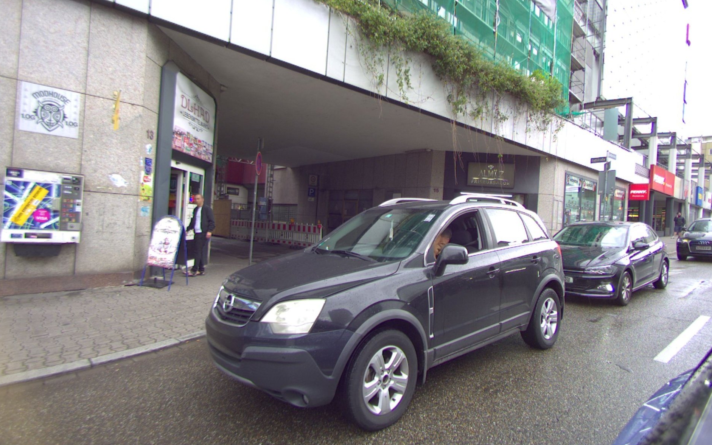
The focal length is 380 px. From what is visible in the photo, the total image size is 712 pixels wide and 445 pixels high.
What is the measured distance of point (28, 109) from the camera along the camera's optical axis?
5580 millimetres

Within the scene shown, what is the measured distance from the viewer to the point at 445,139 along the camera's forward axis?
14.4 m

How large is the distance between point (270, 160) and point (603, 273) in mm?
19276

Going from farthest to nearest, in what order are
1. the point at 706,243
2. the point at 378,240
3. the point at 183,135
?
the point at 706,243 → the point at 183,135 → the point at 378,240

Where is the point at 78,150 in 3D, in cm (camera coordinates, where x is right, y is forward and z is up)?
(-443, 597, 111)

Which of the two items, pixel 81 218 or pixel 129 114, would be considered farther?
pixel 129 114

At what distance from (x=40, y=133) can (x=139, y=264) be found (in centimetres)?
244

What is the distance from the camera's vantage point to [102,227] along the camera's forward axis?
6202mm

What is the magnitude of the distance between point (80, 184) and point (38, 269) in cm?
139

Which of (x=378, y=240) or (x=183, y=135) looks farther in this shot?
(x=183, y=135)

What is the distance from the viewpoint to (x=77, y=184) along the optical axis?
5.74 m

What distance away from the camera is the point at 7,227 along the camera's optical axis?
5.31m

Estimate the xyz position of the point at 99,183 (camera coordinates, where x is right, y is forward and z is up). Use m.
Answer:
(-4.22, 6.15, 0.62)

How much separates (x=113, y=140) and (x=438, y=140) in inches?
445

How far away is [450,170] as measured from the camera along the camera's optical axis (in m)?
15.9

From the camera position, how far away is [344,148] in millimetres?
17367

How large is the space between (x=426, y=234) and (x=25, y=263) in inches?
239

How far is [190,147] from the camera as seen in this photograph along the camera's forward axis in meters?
7.91

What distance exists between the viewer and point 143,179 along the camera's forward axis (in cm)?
664

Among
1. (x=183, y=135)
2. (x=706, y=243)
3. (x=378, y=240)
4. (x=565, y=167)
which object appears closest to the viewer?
(x=378, y=240)

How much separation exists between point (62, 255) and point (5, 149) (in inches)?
65.4

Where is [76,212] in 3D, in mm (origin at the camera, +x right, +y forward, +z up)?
(-4297, 5758, 142)
